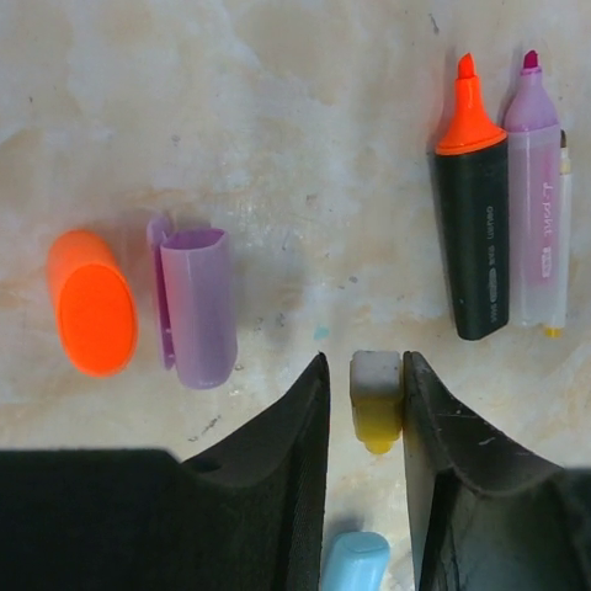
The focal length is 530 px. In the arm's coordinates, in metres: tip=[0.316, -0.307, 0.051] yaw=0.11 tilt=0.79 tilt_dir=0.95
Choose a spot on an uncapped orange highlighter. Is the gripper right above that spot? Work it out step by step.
Uncapped orange highlighter: pixel (473, 222)
Going straight down, the gripper lands at: (312, 328)
Gap right in the image ≈ 0.054 m
Gap up in the image ≈ 0.032 m
Image right, in the arm's axes = (cos(yaw), sin(yaw)) = (cos(0.11), sin(0.11)) = (0.994, 0.110)
Image up, in the arm's axes = (-sin(yaw), cos(yaw)) = (-0.110, 0.994)
Move = gap right × image right + gap up × image up = 0.054 × (0.994, 0.110) + 0.032 × (-0.110, 0.994) = (0.050, 0.038) m
Target = tip + move = (0.316, -0.307) + (0.050, 0.038) = (0.366, -0.269) m
Distance to move = √(0.050² + 0.038²) = 0.063 m
Lined up (within 0.02 m)? 0.063 ≥ 0.02, so no
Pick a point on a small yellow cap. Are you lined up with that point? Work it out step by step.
Small yellow cap: pixel (377, 416)
Going straight down, the gripper lands at: (312, 328)
Gap right in the image ≈ -0.010 m (as if seen from straight overhead; perspective puts the point's pixel right of the landing spot)
Gap up in the image ≈ -0.004 m
Image right, in the arm's axes = (cos(yaw), sin(yaw)) = (cos(0.11), sin(0.11)) = (0.994, 0.110)
Image up, in the arm's axes = (-sin(yaw), cos(yaw)) = (-0.110, 0.994)
Move = gap right × image right + gap up × image up = -0.010 × (0.994, 0.110) + (-0.004) × (-0.110, 0.994) = (-0.010, -0.005) m
Target = tip + move = (0.316, -0.307) + (-0.010, -0.005) = (0.306, -0.312) m
Distance to move = √((-0.010)² + (-0.005)²) = 0.011 m
Lined up (within 0.02 m)? 0.011 < 0.02, so yes
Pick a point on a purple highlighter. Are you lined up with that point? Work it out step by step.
Purple highlighter: pixel (534, 209)
Going straight down, the gripper lands at: (312, 328)
Gap right in the image ≈ 0.084 m
Gap up in the image ≈ 0.034 m
Image right, in the arm's axes = (cos(yaw), sin(yaw)) = (cos(0.11), sin(0.11)) = (0.994, 0.110)
Image up, in the arm's axes = (-sin(yaw), cos(yaw)) = (-0.110, 0.994)
Move = gap right × image right + gap up × image up = 0.084 × (0.994, 0.110) + 0.034 × (-0.110, 0.994) = (0.080, 0.043) m
Target = tip + move = (0.316, -0.307) + (0.080, 0.043) = (0.396, -0.264) m
Distance to move = √(0.080² + 0.043²) = 0.091 m
Lined up (within 0.02 m)? 0.091 ≥ 0.02, so no
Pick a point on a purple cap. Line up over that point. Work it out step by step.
Purple cap: pixel (198, 305)
Going straight down, the gripper lands at: (312, 328)
Gap right in the image ≈ -0.042 m
Gap up in the image ≈ 0.022 m
Image right, in the arm's axes = (cos(yaw), sin(yaw)) = (cos(0.11), sin(0.11)) = (0.994, 0.110)
Image up, in the arm's axes = (-sin(yaw), cos(yaw)) = (-0.110, 0.994)
Move = gap right × image right + gap up × image up = -0.042 × (0.994, 0.110) + 0.022 × (-0.110, 0.994) = (-0.044, 0.017) m
Target = tip + move = (0.316, -0.307) + (-0.044, 0.017) = (0.272, -0.290) m
Distance to move = √((-0.044)² + 0.017²) = 0.047 m
Lined up before moving (within 0.02 m)? 0.047 ≥ 0.02, so no
